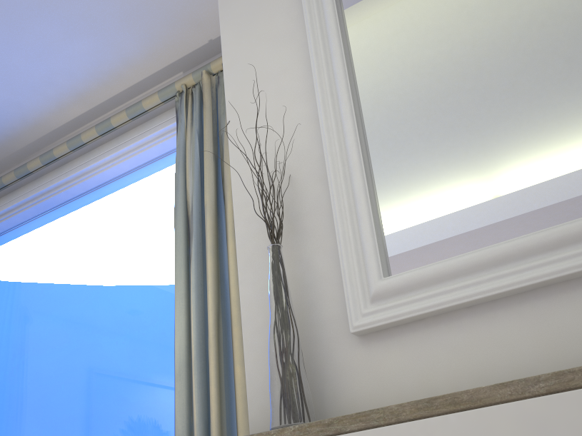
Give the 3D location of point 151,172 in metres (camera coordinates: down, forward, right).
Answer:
(-0.16, 2.30, -0.50)

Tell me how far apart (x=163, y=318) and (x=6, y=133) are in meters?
1.05

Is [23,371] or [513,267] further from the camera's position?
[23,371]

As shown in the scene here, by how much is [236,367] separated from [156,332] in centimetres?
53

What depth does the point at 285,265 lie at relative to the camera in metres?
1.26

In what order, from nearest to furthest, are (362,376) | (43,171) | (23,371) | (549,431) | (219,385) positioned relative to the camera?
(549,431), (362,376), (219,385), (23,371), (43,171)

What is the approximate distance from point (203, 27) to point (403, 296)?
1351 millimetres

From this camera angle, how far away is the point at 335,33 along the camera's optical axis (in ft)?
4.42

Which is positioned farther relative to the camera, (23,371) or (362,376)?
(23,371)

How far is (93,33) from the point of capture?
206 centimetres

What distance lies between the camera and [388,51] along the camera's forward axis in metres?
1.29

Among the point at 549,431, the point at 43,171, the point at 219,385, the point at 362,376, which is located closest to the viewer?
the point at 549,431

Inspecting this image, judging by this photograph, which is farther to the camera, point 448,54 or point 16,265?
point 16,265

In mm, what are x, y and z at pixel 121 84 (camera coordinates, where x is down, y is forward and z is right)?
(-474, 2290, -606)

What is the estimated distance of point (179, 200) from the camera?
1.94m

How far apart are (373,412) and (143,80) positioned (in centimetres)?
168

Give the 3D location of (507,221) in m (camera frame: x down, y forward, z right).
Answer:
(0.01, 1.03, 0.35)

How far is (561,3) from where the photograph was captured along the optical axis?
112 cm

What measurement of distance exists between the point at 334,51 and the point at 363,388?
69 centimetres

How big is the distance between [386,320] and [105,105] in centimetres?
168

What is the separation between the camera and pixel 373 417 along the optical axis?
3.09 ft

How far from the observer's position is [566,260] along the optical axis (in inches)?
37.3

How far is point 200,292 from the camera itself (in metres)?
1.77
